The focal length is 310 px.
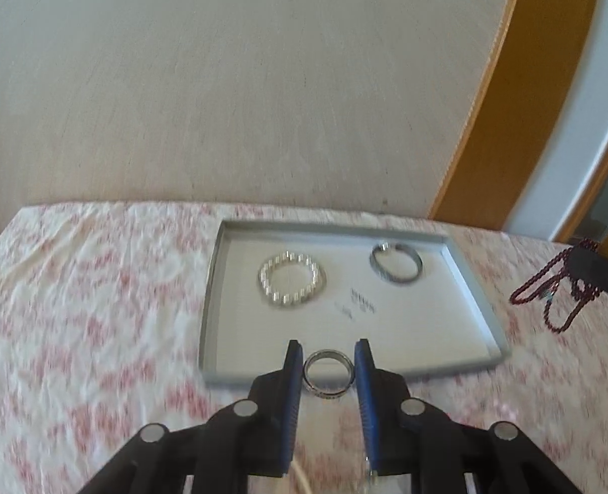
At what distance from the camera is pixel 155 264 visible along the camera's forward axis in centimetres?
31.7

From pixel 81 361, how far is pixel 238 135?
31.8 centimetres

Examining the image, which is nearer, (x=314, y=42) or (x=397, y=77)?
(x=314, y=42)

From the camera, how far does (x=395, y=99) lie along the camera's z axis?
0.357 meters

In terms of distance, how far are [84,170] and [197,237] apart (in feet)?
0.760

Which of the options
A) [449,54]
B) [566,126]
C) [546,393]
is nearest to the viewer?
[546,393]

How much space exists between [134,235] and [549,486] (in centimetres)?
41.7

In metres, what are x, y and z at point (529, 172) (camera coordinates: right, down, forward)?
(0.380, -0.139, 0.415)

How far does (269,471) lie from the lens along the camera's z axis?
0.057 m

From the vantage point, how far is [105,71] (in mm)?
287

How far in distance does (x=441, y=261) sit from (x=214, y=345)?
303mm

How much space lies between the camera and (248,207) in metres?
0.421

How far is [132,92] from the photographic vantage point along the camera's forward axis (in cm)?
31.5

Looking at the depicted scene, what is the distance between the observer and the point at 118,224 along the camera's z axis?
1.184ft

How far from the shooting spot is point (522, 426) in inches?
8.33

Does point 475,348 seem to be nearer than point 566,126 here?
Yes

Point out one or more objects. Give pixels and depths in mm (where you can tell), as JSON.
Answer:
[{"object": "ring", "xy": [329, 370]}, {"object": "bangle", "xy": [396, 262]}, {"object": "tray", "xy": [473, 292], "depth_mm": 328}]

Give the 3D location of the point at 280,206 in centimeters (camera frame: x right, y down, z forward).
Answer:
(-3.5, -6.0, 45.7)
